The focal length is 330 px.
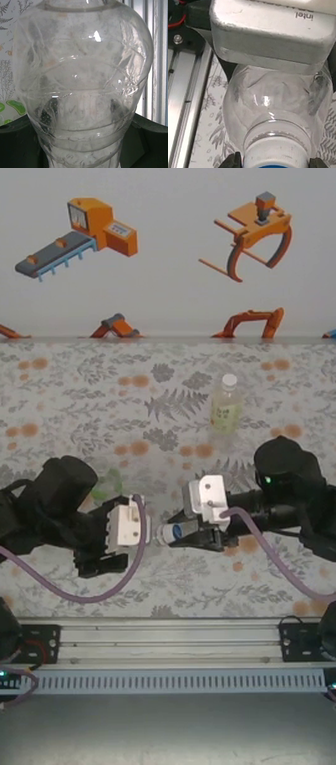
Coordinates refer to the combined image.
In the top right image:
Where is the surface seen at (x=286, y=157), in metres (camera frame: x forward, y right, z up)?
(0.132, 0.014, -0.030)

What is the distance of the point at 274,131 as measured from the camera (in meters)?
0.146

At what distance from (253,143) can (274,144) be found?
0.037 feet

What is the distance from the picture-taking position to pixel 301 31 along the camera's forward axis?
4.21 inches

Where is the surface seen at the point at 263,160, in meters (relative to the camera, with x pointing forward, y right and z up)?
(0.132, 0.005, -0.030)

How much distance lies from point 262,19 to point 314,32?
0.017m

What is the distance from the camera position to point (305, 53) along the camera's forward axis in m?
0.114

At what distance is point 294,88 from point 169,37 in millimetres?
335

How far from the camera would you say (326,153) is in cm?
43.4

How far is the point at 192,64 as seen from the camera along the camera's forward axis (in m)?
0.468

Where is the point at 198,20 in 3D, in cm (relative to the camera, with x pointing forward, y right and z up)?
(16.7, -2.5, 3.0)

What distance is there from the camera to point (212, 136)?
0.425 m

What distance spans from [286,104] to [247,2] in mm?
68

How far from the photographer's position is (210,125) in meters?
0.432

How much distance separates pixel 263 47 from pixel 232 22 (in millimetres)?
14

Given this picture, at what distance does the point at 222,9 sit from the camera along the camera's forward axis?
0.108m

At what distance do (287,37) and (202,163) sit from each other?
0.328 m

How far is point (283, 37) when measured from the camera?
0.353 feet
